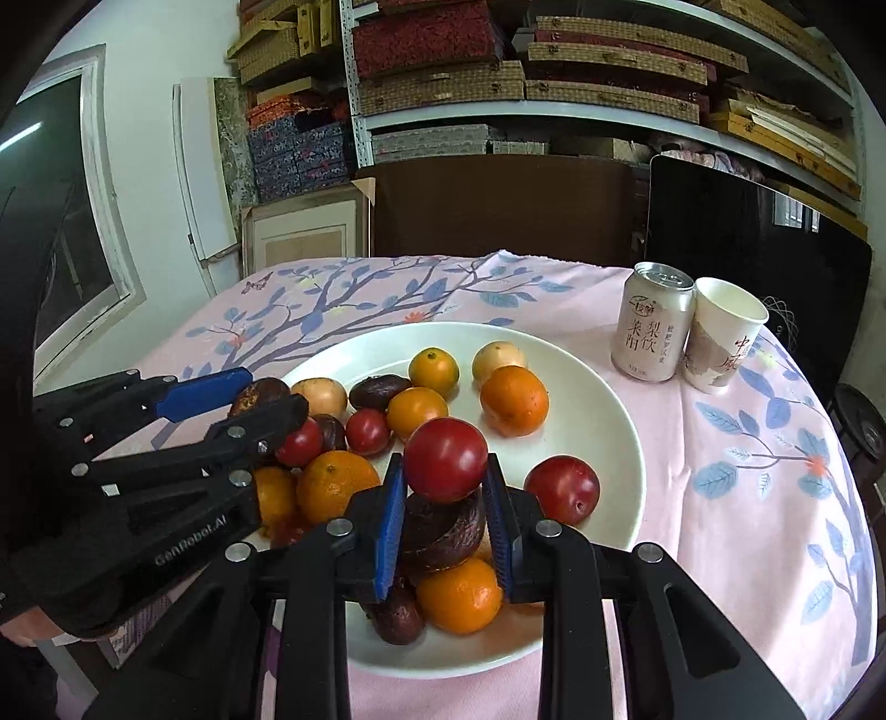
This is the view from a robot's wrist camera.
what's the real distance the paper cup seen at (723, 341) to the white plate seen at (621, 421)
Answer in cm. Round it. 12cm
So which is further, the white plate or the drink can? the drink can
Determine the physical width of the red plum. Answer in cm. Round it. 3cm
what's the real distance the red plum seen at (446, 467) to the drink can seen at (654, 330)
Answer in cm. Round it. 21cm
